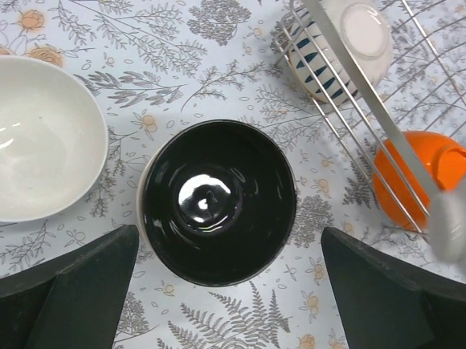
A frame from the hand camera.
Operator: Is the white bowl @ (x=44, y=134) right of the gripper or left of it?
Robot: left
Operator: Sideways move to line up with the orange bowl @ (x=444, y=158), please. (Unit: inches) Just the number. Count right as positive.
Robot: +8
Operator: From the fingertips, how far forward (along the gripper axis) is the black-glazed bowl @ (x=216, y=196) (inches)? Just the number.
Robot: 3
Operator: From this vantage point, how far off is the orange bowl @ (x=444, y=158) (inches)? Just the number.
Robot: 12
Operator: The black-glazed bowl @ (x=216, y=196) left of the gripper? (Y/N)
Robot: Y
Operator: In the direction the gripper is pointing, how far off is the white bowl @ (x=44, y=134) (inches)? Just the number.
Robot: 5
